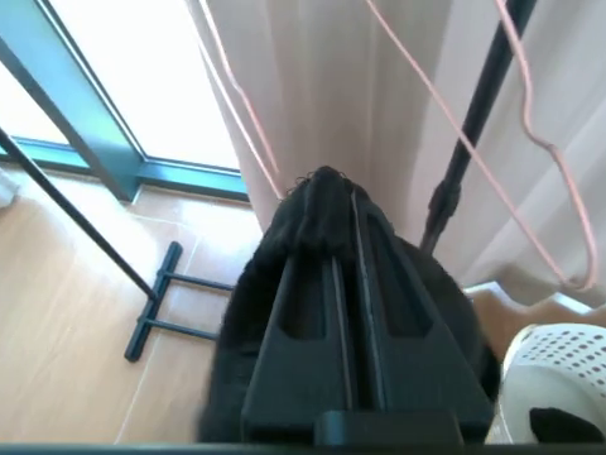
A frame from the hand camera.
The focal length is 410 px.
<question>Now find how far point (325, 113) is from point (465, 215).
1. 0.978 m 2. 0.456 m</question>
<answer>2. 0.456 m</answer>
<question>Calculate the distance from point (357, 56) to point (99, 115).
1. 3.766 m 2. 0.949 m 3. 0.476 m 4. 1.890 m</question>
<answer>2. 0.949 m</answer>
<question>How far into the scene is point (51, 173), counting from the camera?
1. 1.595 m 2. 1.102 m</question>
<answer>1. 1.595 m</answer>
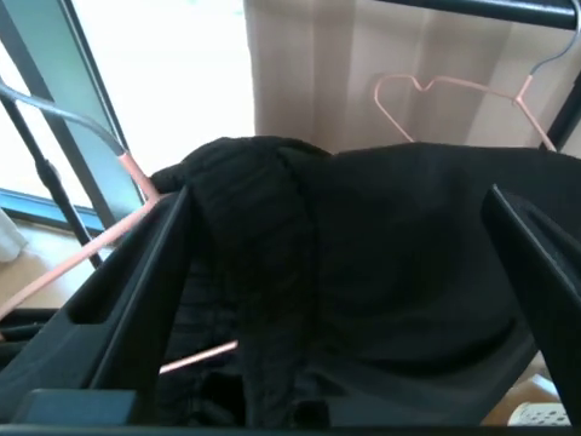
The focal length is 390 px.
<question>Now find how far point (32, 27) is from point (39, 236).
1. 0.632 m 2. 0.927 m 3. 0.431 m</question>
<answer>2. 0.927 m</answer>
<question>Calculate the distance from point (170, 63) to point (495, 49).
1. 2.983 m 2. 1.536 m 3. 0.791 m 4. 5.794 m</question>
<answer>3. 0.791 m</answer>
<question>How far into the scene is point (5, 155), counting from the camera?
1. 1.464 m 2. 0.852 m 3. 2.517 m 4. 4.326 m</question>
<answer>1. 1.464 m</answer>
